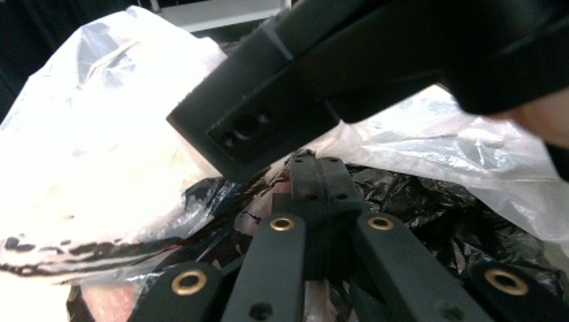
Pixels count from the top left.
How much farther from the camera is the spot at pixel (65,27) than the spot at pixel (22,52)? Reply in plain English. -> About 24 cm.
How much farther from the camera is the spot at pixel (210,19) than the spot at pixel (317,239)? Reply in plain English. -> About 148 cm.
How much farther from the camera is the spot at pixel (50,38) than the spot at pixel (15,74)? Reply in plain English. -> About 34 cm.
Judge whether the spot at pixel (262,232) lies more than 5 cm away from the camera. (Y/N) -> Y.
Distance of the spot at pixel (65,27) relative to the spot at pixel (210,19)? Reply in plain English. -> ~77 cm
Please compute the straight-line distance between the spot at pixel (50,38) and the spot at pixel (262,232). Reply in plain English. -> That's roughly 203 cm.
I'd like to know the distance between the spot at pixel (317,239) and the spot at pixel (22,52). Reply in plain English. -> The distance is about 179 cm.
